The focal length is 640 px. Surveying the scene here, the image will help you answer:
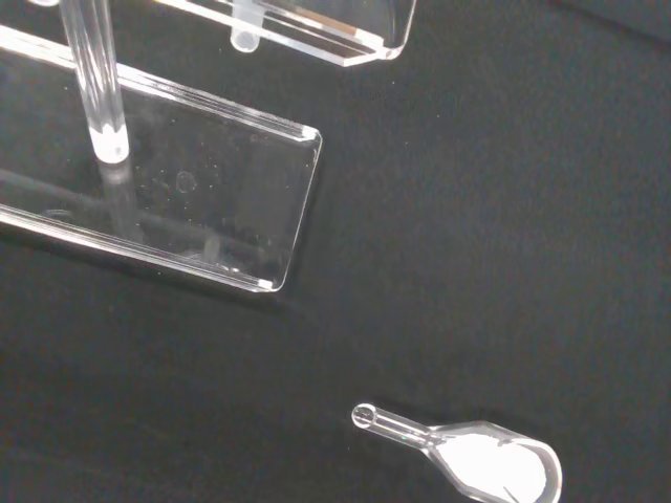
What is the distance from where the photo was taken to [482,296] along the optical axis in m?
0.351

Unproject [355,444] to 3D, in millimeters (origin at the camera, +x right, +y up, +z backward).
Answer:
(8, -93, -309)

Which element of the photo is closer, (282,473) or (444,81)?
(282,473)

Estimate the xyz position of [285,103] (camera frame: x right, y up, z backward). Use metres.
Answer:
(-0.030, 0.085, -0.362)

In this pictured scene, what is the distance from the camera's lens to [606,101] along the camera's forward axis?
0.418 meters

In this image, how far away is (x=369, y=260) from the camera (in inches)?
13.47

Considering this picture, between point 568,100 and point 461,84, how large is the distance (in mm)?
73

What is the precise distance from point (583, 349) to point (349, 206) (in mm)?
151

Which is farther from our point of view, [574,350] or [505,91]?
[505,91]

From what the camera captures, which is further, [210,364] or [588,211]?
[588,211]

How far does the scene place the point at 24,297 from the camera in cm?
29.6

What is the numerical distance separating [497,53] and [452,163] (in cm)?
8.9

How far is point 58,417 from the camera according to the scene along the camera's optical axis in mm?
283

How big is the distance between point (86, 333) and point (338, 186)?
148 millimetres

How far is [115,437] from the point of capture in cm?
28.6

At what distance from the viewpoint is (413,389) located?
12.78 inches

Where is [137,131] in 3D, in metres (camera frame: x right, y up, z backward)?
(-0.104, 0.063, -0.334)

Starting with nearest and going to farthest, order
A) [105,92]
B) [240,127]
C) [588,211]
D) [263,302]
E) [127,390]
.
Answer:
[105,92]
[127,390]
[263,302]
[240,127]
[588,211]

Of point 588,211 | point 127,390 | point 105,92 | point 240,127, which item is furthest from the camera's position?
point 588,211

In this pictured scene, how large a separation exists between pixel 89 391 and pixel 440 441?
166mm

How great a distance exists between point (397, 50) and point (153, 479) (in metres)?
0.218

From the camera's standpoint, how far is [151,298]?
0.309 meters

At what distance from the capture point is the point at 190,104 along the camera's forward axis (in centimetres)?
34.6
